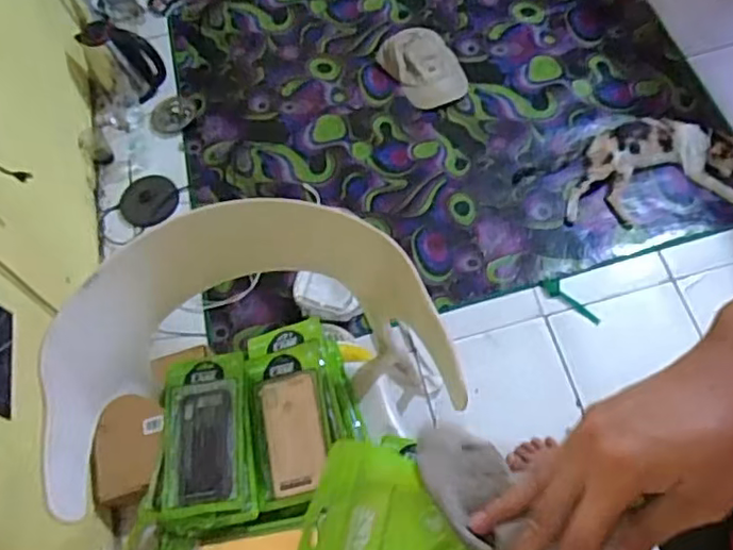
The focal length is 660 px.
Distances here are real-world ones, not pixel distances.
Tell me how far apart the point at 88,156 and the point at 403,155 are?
2.612ft

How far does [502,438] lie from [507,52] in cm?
106.6

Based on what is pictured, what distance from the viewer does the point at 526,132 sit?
5.445 feet

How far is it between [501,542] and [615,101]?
1565 millimetres

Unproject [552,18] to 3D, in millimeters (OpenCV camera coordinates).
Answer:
(528, -725, 1857)

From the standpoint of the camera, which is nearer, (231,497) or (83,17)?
(231,497)

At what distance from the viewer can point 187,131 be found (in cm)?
177.4

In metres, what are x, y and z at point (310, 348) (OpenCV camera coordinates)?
(-0.079, 0.105, 0.950)

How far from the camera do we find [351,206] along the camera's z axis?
63.77 inches

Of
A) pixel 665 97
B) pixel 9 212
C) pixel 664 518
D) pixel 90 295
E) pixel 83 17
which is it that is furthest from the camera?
pixel 83 17

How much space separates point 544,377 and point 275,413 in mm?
691

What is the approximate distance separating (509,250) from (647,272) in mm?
309

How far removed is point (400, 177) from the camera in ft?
5.407

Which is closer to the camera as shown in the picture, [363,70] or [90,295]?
[90,295]

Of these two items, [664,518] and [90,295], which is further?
[90,295]

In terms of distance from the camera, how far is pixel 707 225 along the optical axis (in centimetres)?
150.5

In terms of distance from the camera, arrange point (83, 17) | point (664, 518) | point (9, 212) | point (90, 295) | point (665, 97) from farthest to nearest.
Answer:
1. point (83, 17)
2. point (665, 97)
3. point (9, 212)
4. point (90, 295)
5. point (664, 518)

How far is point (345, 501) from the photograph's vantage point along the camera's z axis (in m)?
0.414

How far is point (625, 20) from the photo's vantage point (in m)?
1.818

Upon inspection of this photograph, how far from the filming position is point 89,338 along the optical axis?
2.606 feet

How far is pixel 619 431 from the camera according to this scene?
318mm

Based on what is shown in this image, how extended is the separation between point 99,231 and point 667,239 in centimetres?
138.4

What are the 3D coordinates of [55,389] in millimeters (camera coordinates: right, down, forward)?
(-349, 130, 767)
